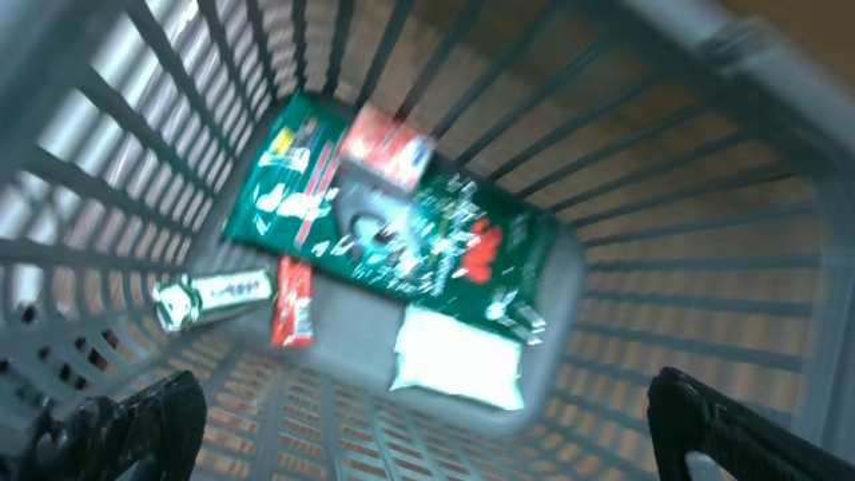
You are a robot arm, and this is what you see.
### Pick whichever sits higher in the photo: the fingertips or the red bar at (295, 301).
The red bar at (295, 301) is higher in the photo.

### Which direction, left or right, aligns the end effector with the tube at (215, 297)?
Left, judging by the image.

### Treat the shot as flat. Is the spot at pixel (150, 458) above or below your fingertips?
In the shot, the spot at pixel (150, 458) is below the fingertips.

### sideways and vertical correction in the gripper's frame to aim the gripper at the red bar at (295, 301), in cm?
In the end effector's frame, pointing the fingers straight at the red bar at (295, 301) calls for a shift of 11.3 cm to the left and 13.5 cm down.

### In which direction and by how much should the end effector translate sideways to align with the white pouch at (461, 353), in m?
0.030 m to the right, roughly.

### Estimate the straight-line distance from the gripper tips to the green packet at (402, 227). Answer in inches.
That's about 12.2 in.

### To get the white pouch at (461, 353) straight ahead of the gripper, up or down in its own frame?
For pointing at the white pouch at (461, 353), the required vertical shift in gripper coordinates is down.

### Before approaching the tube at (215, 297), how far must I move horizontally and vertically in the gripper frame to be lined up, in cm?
To center the tube at (215, 297) on the tool axis, the gripper moves 15.7 cm to the left and 10.4 cm down.

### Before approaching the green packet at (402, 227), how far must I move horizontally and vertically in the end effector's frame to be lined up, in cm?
Shift 2.5 cm to the left and 9.3 cm down.

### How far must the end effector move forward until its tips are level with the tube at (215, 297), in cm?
That'd be 19.5 cm.

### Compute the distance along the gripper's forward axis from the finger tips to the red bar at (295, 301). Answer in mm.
Looks like 236 mm.

